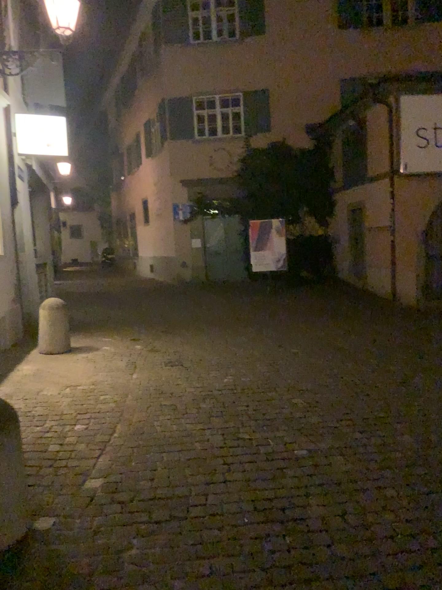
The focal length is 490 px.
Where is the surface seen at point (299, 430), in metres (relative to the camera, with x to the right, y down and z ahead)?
(0.60, 1.07, 3.68)

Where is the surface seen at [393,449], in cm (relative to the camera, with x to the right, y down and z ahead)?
(119, 110, 337)

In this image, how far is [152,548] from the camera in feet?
7.50

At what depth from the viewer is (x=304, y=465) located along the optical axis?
3.12 meters

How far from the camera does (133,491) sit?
2.81 metres

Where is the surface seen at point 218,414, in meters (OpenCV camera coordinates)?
(-0.01, 1.03, 4.00)

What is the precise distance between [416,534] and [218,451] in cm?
134

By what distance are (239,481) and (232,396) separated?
152 centimetres

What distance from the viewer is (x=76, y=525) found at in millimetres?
2479

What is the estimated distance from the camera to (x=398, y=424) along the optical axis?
3.80 metres

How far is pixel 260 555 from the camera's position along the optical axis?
224 centimetres

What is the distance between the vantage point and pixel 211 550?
227 cm

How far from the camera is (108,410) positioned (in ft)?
13.4

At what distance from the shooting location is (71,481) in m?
2.92

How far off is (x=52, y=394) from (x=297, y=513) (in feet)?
9.04
